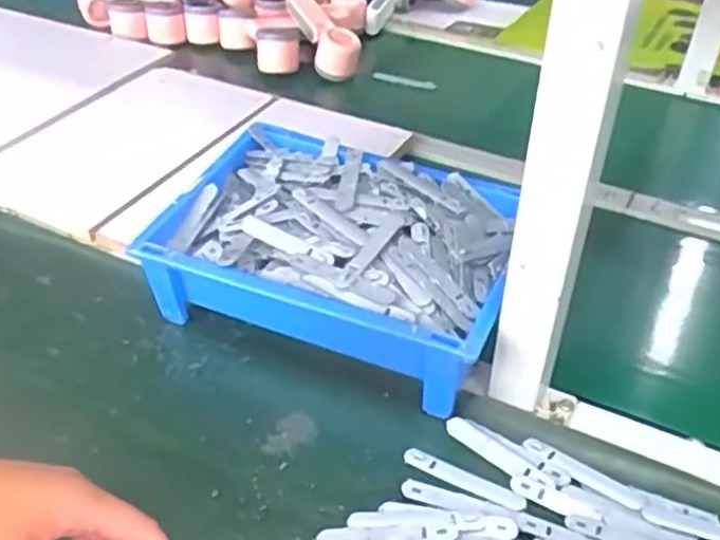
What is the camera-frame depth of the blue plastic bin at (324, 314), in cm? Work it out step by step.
Edge pixels: (136, 237), (481, 357)
Actual span across the view ≈ 32.8 cm
Span in the image = √((481 − 136)² + (357 − 237)²) = 365 px
Focal length ≈ 730 px
Depth = focal length × actual span / span in the image = 730 × 32.8 / 365 = 65.6 cm
